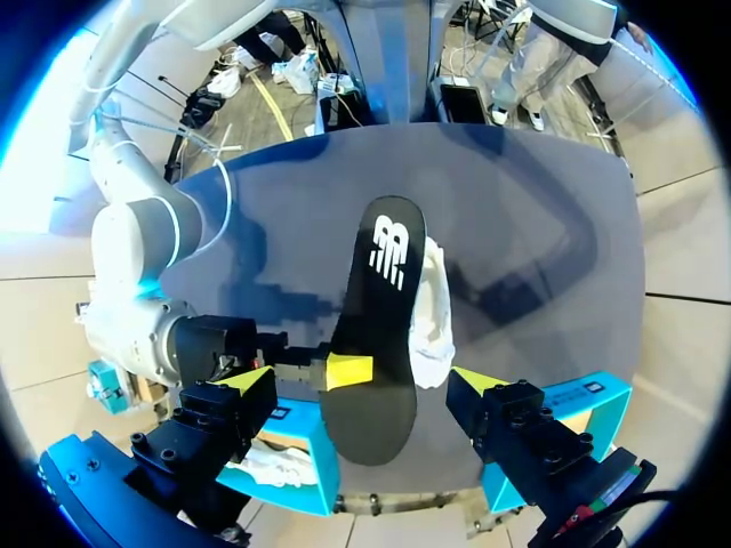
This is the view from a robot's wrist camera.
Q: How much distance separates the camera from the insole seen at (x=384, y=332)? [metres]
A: 0.19 m
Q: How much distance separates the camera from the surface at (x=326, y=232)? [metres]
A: 0.51 m
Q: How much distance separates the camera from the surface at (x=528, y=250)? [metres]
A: 0.44 m
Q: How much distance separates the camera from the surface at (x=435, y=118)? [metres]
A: 0.91 m
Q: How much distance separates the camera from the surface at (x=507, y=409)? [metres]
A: 0.05 m
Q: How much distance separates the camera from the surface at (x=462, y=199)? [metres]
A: 0.46 m
